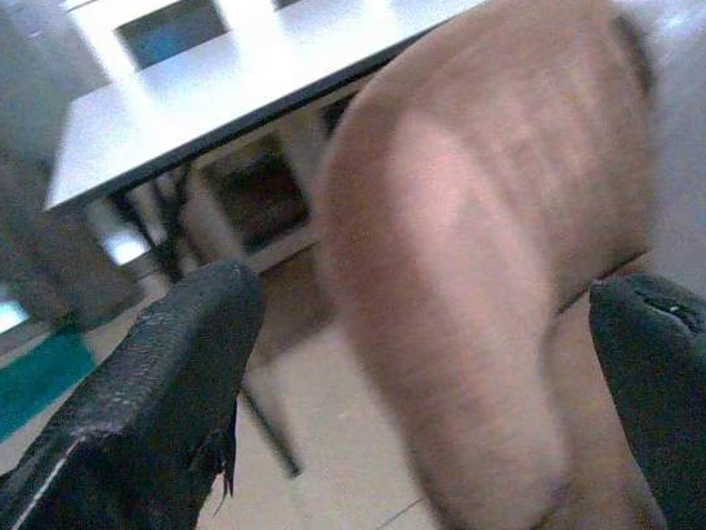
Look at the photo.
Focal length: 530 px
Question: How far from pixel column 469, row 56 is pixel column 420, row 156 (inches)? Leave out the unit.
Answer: 6.4

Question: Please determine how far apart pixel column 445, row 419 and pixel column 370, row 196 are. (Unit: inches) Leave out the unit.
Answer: 8.2

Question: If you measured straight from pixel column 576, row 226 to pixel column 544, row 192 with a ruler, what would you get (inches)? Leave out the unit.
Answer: 2.5

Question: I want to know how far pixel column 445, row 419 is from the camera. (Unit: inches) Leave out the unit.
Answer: 15.9

